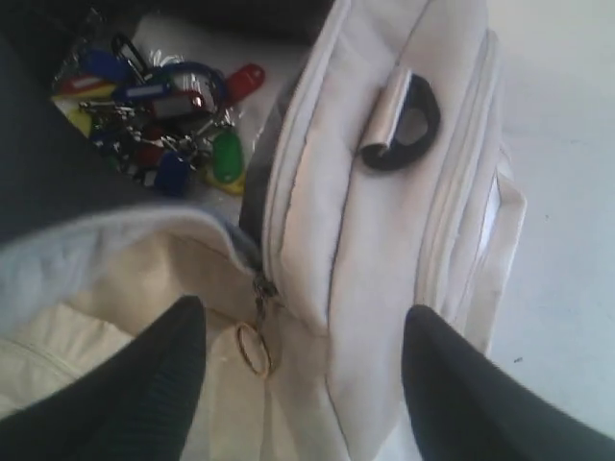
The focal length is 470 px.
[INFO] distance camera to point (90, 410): 6.8 cm.
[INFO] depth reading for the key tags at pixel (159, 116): 45.9 cm.
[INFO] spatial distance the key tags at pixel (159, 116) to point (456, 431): 43.1 cm.
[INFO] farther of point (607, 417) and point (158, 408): Point (607, 417).
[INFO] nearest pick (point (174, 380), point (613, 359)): Point (174, 380).
